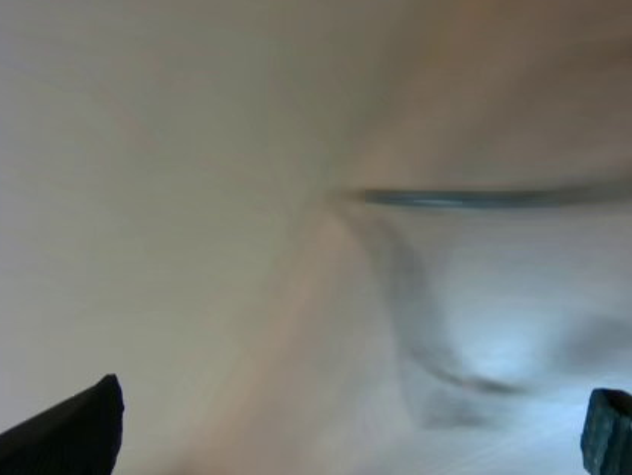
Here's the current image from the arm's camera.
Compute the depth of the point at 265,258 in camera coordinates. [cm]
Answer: ~44.7 cm.
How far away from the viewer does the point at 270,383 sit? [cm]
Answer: ~51.8 cm.
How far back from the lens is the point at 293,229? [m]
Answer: ~0.424 m.
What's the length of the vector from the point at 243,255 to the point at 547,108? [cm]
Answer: ~27.9 cm.
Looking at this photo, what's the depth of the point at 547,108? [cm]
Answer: ~21.8 cm.
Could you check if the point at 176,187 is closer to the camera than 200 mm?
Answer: No.
